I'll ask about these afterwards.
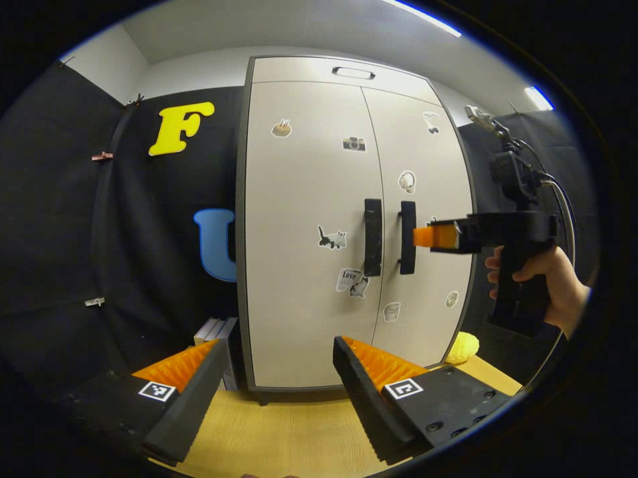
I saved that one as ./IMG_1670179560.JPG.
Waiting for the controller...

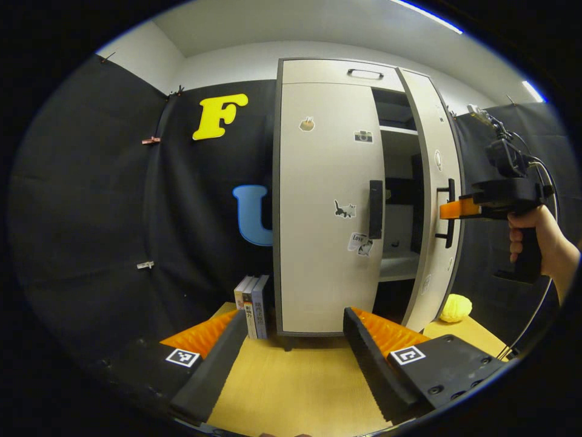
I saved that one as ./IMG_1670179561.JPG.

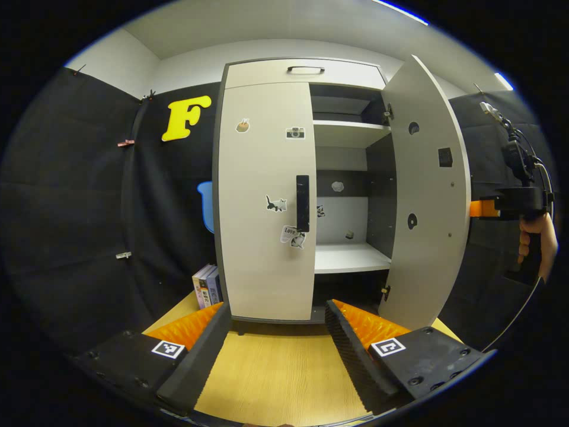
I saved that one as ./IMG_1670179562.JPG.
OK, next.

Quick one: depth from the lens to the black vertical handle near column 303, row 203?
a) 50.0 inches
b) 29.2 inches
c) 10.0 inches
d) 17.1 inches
d) 17.1 inches
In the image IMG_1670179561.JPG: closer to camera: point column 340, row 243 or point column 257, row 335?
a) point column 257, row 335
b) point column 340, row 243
b) point column 340, row 243
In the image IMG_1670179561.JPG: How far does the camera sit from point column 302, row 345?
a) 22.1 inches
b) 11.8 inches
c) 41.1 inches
a) 22.1 inches
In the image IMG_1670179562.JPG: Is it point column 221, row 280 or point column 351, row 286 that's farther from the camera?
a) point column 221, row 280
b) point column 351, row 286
b) point column 351, row 286
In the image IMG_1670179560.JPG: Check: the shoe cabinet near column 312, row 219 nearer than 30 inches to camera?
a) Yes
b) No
a) Yes
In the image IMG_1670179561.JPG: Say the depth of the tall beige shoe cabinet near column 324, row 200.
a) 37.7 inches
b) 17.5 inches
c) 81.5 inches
b) 17.5 inches
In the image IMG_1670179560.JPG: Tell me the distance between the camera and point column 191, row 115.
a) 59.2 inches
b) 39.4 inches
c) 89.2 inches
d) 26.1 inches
d) 26.1 inches
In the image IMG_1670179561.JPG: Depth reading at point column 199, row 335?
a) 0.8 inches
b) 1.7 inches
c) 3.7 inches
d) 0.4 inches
c) 3.7 inches
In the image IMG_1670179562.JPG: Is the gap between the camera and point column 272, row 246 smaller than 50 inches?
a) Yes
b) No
a) Yes
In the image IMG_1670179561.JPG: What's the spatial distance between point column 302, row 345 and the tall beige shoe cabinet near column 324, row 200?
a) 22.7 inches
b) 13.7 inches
a) 22.7 inches
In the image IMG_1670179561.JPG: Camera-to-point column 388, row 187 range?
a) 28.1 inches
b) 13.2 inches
a) 28.1 inches
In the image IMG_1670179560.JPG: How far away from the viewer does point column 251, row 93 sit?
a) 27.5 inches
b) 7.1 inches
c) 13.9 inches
c) 13.9 inches
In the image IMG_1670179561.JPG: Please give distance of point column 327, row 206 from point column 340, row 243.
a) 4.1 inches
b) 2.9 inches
a) 4.1 inches
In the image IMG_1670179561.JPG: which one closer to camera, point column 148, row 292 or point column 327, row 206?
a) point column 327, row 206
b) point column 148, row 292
a) point column 327, row 206
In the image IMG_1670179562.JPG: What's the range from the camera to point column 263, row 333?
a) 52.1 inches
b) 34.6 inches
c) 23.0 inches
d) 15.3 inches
c) 23.0 inches
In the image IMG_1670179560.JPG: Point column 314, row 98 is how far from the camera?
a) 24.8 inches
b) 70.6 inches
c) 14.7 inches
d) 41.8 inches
c) 14.7 inches
